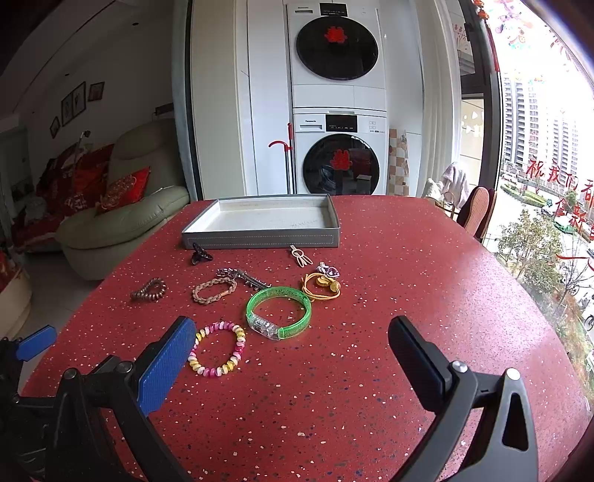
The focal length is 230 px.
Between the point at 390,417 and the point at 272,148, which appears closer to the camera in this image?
the point at 390,417

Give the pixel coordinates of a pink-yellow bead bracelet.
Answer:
[217,349]

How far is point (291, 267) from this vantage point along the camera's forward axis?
0.346 m

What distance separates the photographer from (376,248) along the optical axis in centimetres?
38.3

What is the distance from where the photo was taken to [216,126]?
102.0cm

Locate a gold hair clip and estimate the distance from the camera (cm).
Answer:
(300,256), 36.1 cm

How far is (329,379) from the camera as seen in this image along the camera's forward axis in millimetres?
185

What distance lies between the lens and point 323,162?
134.3cm

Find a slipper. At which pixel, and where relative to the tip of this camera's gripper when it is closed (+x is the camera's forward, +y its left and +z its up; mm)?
(477, 211), offset (573, -774, 209)

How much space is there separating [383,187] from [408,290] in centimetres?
131.1

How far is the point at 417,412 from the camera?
0.456 ft

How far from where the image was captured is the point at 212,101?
3.097ft

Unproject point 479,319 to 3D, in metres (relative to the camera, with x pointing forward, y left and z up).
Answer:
(0.213, -0.245, -0.085)

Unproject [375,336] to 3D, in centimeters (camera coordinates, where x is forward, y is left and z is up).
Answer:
(22.3, -9.1, -9.0)

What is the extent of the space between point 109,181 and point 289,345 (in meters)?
1.992

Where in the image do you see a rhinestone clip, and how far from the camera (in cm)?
[241,277], 32.5 cm

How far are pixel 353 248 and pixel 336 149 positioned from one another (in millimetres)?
1124

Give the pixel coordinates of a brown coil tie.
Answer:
[149,289]

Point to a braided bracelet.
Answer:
(214, 290)

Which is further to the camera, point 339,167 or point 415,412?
point 339,167

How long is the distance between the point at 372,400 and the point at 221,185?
1235 millimetres

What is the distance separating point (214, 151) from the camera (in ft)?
3.581

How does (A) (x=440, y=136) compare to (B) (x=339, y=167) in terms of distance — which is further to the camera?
(B) (x=339, y=167)
